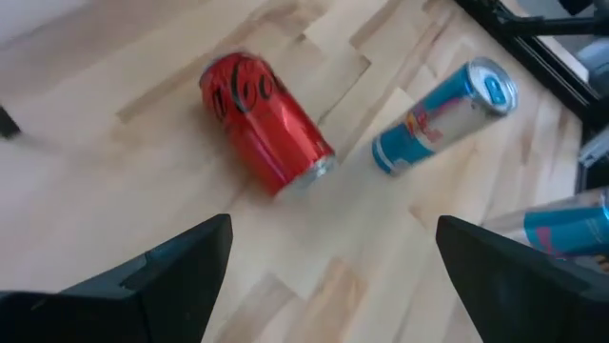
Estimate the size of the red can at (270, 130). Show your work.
Physical size ~ 12.4 cm
Opposite edges: (215, 60), (311, 183)
Apparent size = sqrt((311 - 215)**2 + (183 - 60)**2) = 156 px
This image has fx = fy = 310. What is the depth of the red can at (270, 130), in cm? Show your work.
Depth = focal length * physical size / apparent size = 310 * 12.4 / 156 = 24.6 cm
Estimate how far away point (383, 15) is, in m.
0.441
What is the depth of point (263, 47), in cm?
33.6
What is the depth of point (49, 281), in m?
0.198
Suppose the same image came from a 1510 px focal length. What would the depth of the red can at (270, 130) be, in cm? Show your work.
Depth = focal length * physical size / apparent size = 1510 * 12.4 / 156 = 120.0 cm
